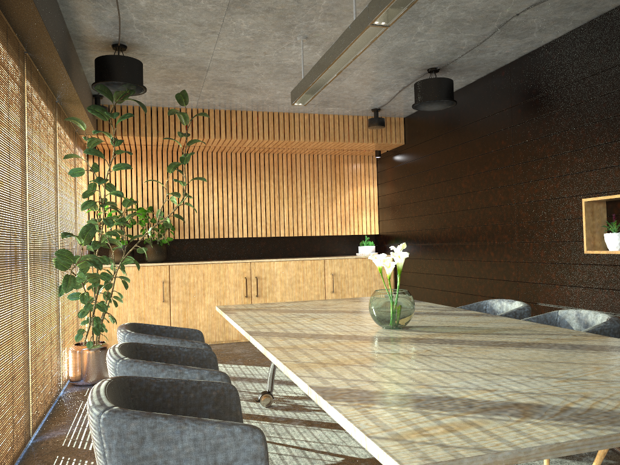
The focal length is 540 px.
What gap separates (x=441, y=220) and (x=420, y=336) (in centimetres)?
474

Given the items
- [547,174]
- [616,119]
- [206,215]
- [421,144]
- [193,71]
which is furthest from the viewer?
[206,215]

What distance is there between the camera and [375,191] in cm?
973

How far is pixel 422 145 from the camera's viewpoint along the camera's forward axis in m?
8.12

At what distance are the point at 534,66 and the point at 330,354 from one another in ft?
14.8

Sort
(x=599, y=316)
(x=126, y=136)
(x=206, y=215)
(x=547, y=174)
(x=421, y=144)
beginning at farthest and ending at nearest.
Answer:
(x=206, y=215) → (x=421, y=144) → (x=126, y=136) → (x=547, y=174) → (x=599, y=316)

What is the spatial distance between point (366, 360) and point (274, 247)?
693 cm

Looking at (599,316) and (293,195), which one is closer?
(599,316)

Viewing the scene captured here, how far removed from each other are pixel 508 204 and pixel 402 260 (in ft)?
10.8

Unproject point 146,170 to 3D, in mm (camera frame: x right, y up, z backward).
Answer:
(-2626, 995, -8609)

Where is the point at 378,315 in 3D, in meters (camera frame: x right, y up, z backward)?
(0.43, -0.52, -3.35)

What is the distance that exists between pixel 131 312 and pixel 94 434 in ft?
20.8

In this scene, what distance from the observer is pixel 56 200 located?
5527mm

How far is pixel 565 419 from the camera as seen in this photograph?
1608 millimetres

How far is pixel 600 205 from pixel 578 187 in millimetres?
383

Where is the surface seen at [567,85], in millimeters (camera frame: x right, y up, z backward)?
(2534, 1454, -5294)

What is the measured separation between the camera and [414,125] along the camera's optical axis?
8.35 meters

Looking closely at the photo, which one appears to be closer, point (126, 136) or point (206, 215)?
point (126, 136)

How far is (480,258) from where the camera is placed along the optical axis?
675 centimetres

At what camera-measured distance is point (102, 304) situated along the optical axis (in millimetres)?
5861

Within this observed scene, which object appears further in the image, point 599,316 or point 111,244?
point 111,244

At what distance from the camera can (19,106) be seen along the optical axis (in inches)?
158

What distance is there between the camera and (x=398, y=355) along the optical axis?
2605 mm
